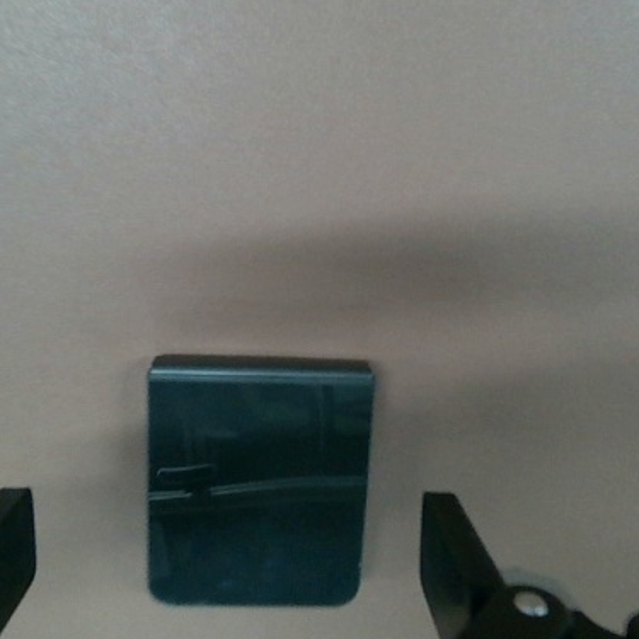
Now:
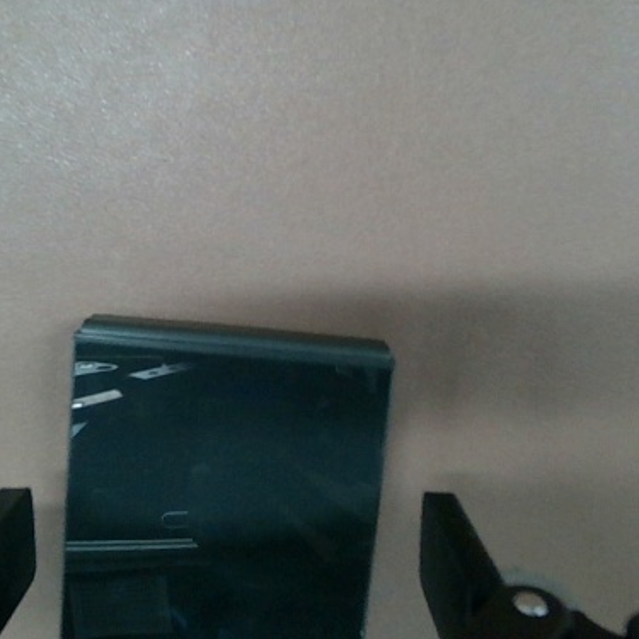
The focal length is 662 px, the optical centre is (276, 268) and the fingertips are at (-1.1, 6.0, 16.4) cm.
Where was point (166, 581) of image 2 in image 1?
[219, 527]
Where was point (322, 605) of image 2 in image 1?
[330, 544]
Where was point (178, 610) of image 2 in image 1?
[228, 548]
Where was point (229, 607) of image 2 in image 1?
[264, 545]
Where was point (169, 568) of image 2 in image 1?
[219, 511]
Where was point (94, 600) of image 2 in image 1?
[172, 536]
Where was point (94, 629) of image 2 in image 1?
[172, 563]
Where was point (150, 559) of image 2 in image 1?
[208, 511]
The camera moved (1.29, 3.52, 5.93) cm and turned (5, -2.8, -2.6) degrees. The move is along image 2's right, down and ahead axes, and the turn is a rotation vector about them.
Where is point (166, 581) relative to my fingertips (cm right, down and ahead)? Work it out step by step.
In image 1: (219, 527)
Lens distortion: small
With the camera's turn undone = (219, 527) rotated by (-5, 2.8, 2.6) degrees = (236, 593)
Shift in x = 236 - 166 = 70 px
Pixels from centre = 236 - 276 = -40 px
Depth = (focal length * move right - pixels from centre * move ahead) / shift = (662 * 1.29 - (-40) * 5.93) / 70 = (853.98 - (-237.2)) / 70 = 1091.18 / 70 = 15.6 cm
Right of the camera = (x - centre x) * depth / focal length = (166 - 276) * 15.6 / 662 = -2.6 cm
Down from the camera = (y - centre y) * depth / focal length = (581 - 268) * 15.6 / 662 = 7.4 cm
From the fingertips = (right, down, depth) - fingertips = (-2.6, 7.4, 15.6) - (-1.1, 6.0, 16.4) = (-1.5, 1.4, -0.8) cm
Between the fingers? maybe
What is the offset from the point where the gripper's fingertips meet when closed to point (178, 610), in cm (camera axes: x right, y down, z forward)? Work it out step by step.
In image 1: (228, 548)
Lens distortion: small
With the camera's turn undone = (228, 548) rotated by (-5, 2.8, 2.6) degrees = (245, 616)
Shift in x = 245 - 178 = 67 px
Pixels from centre = 245 - 276 = -31 px
Depth = (focal length * move right - pixels from centre * move ahead) / shift = (662 * 1.29 - (-31) * 5.93) / 67 = (853.98 - (-183.83)) / 67 = 1037.81 / 67 = 15.5 cm
Right of the camera = (x - centre x) * depth / focal length = (178 - 276) * 15.5 / 662 = -2.3 cm
Down from the camera = (y - centre y) * depth / focal length = (610 - 268) * 15.5 / 662 = 8.0 cm
From the fingertips = (right, down, depth) - fingertips = (-2.3, 8.0, 15.5) - (-1.1, 6.0, 16.4) = (-1.2, 2.0, -0.9) cm
Between the fingers? no
